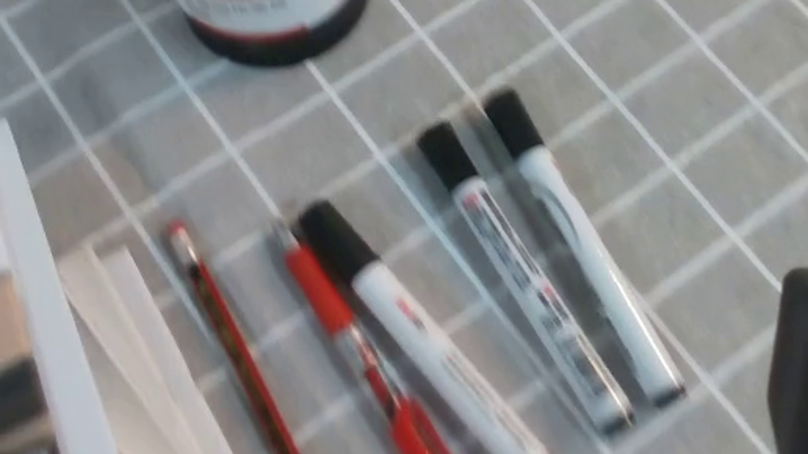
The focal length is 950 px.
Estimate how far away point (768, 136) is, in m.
0.41
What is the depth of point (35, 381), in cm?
33.1
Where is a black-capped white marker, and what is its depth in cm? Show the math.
Pixel: (660, 378)
Endpoints: (498, 93), (672, 399)
Apparent span = sqrt((672 - 498)**2 + (399 - 93)**2) = 352 px
Physical span ~ 14.2 cm
Depth = focal length * physical span / apparent span = 950 * 14.2 / 352 = 38.3 cm
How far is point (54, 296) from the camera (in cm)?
34.3
